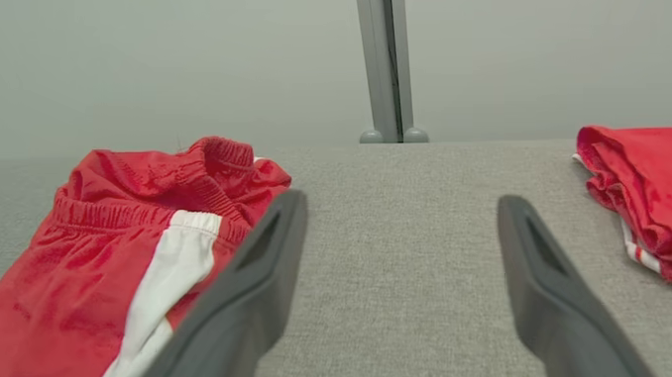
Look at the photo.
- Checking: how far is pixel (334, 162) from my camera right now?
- 17.3in
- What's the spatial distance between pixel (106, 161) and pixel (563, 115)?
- 23.4in
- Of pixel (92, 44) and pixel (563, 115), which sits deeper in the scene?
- pixel (92, 44)
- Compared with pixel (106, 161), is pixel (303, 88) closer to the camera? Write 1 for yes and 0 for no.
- 0
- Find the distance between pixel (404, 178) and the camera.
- 15.4in
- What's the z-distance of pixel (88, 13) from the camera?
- 30.5in
